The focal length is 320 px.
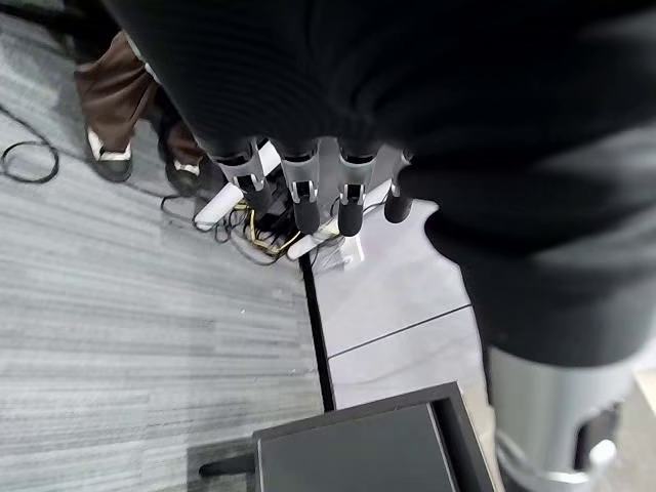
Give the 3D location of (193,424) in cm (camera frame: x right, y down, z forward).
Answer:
(-30.0, 34.3, 68.4)

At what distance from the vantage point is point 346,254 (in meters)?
1.037

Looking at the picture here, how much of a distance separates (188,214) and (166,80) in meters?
0.897

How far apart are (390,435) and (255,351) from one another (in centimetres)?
54.8

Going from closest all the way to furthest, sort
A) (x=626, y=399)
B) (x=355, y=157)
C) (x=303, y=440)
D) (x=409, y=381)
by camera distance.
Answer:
(x=355, y=157), (x=626, y=399), (x=303, y=440), (x=409, y=381)

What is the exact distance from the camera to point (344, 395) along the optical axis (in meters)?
0.930

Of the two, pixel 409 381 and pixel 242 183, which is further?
pixel 409 381

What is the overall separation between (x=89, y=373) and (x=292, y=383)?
50.1 cm

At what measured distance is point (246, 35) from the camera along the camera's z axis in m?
0.057

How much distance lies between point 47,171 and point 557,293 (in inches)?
35.23

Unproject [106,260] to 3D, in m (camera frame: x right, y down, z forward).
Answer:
(-0.484, -0.009, 0.680)

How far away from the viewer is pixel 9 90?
654 millimetres

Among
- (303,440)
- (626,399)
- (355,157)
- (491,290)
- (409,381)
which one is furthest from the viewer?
(409,381)

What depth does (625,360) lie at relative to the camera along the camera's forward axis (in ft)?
0.201

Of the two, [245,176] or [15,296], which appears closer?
[245,176]

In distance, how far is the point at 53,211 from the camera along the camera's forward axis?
641 mm

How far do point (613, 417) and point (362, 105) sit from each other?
9.2cm

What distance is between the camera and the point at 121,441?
0.573 meters

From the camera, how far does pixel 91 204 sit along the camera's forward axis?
2.303 ft

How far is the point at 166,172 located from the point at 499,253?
39.07 inches

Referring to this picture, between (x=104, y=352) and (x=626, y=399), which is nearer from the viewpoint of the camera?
(x=626, y=399)

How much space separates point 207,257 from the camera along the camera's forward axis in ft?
2.882

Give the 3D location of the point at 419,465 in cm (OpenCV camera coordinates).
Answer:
(10.5, 24.2, 38.3)
